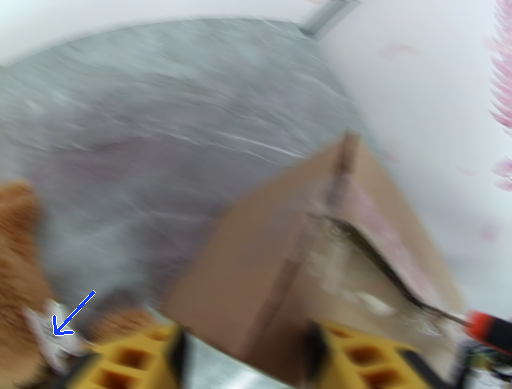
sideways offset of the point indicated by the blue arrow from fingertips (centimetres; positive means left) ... 11
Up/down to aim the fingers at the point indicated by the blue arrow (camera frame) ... down
